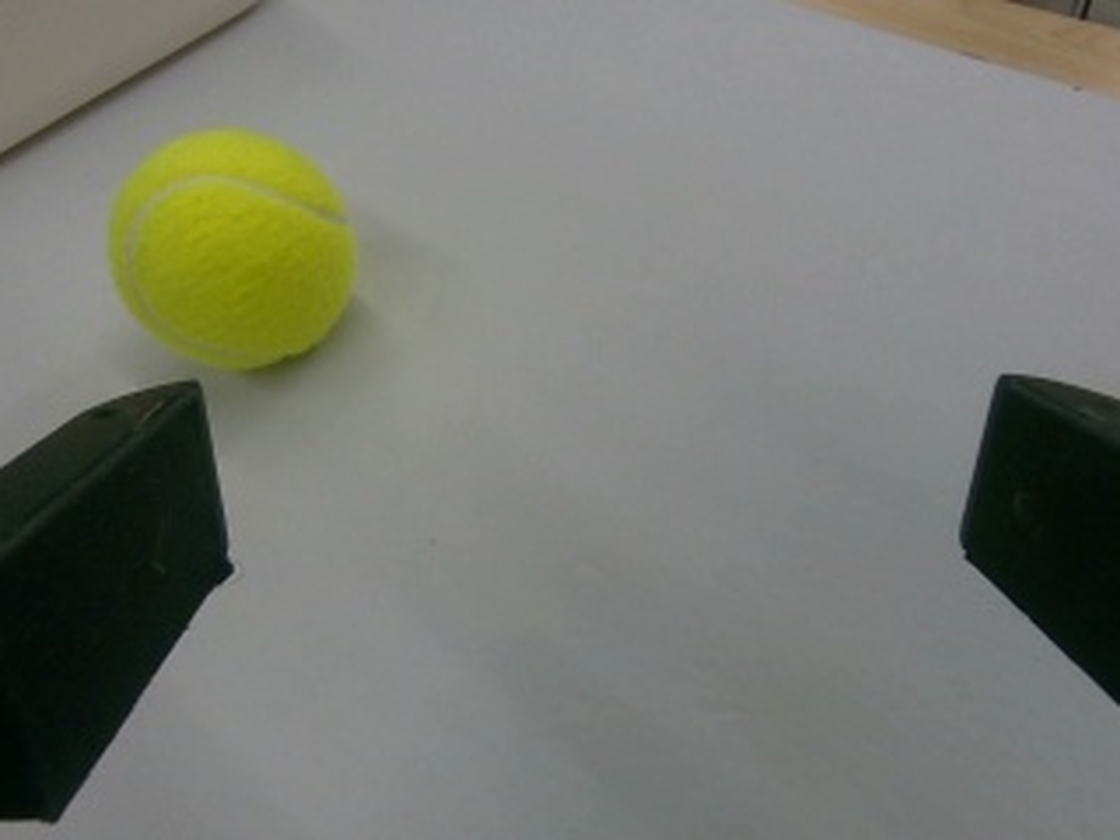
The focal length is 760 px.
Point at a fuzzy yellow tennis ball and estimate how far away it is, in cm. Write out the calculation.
Pixel: (232, 236)
Opposite edges: (193, 135), (268, 360)
Size in the image = √((268 − 193)² + (360 − 135)²) = 237 px
Actual size ≈ 6.3 cm
Depth = focal length × actual size / size in the image = 760 × 6.3 / 237 = 20.2 cm
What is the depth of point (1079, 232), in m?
0.26
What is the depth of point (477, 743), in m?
0.17
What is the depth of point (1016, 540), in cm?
8.3
